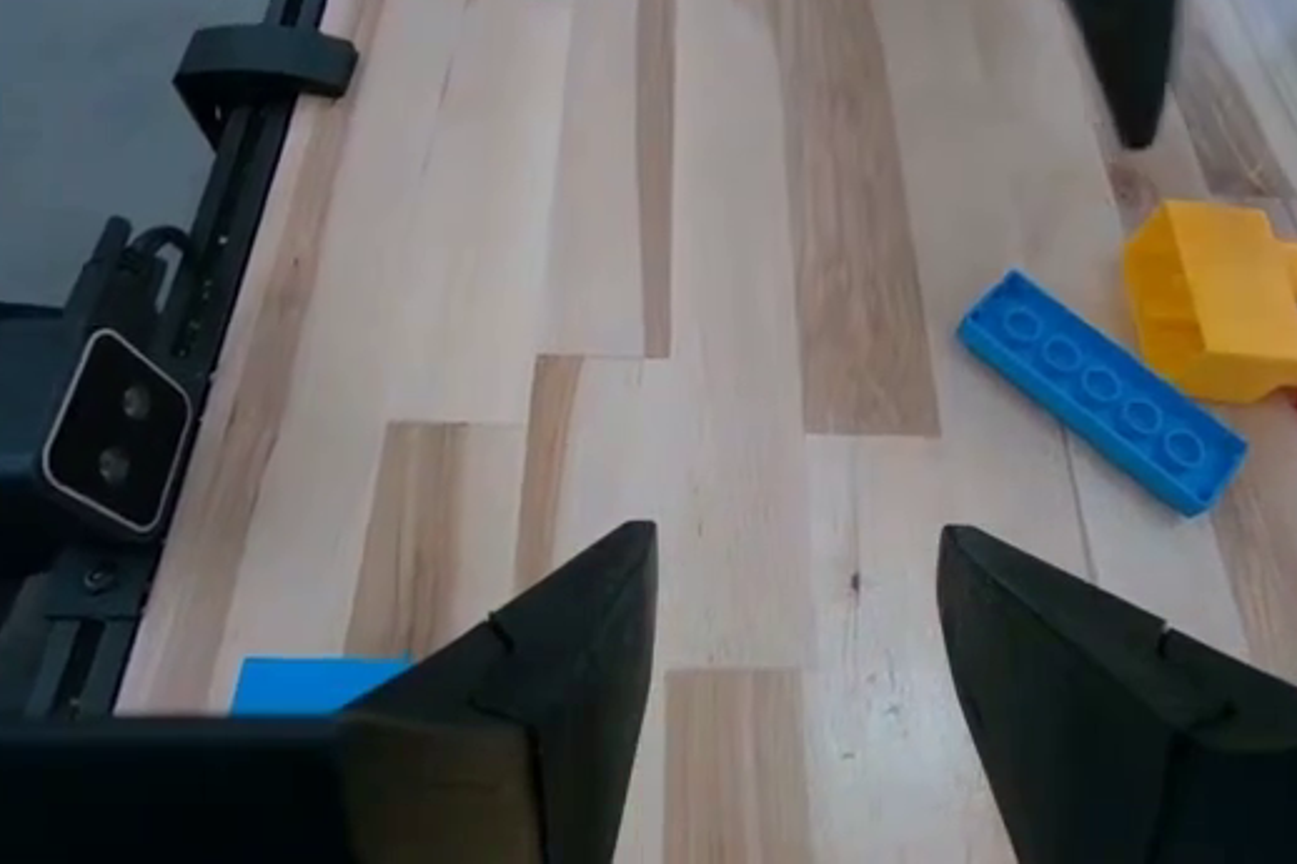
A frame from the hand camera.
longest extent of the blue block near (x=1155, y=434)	9.8 centimetres
